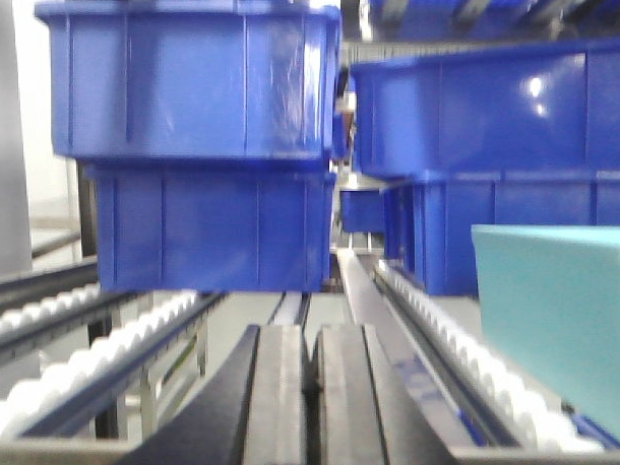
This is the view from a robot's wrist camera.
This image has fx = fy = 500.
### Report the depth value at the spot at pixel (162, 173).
649 mm, roughly.

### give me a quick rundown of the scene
The camera looks along a roller conveyor setup with white rollers and metal rails. Big blue plastic bins are stacked on both sides further back, and a pale teal container sits close by on the right. The gripper's fingers show at the bottom centre.

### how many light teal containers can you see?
There is one light teal container, partly cut off by the frame.

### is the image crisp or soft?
Soft and slightly blurry.

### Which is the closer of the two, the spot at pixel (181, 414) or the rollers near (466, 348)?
That would be the spot at pixel (181, 414).

